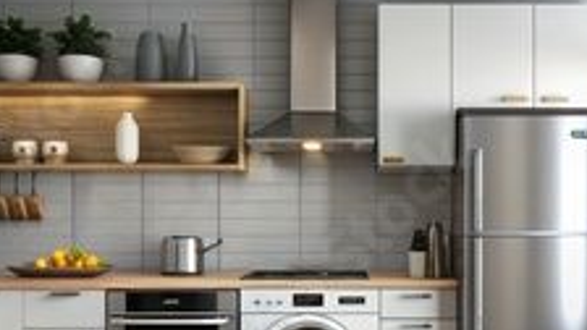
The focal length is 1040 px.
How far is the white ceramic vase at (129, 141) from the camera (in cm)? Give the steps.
Edge pixels: (127, 111), (127, 164)
Physical size ≈ 28.3 cm
Size in the image = 164 − 111 = 53 px
Depth = focal length × physical size / size in the image = 1040 × 28.3 / 53 = 555.3 cm
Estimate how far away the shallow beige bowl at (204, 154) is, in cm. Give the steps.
Edge pixels: (173, 151), (229, 151)
Physical size ≈ 30.3 cm
Size in the image = 229 − 173 = 56 px
Depth = focal length × physical size / size in the image = 1040 × 30.3 / 56 = 562.7 cm
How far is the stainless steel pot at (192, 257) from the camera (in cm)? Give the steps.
Edge pixels: (161, 243), (223, 243)
Physical size ≈ 33.1 cm
Size in the image = 223 − 161 = 62 px
Depth = focal length × physical size / size in the image = 1040 × 33.1 / 62 = 555.2 cm
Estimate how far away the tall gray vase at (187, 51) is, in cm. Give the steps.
Edge pixels: (186, 21), (186, 81)
Physical size ≈ 32.2 cm
Size in the image = 81 − 21 = 60 px
Depth = focal length × physical size / size in the image = 1040 × 32.2 / 60 = 558.1 cm
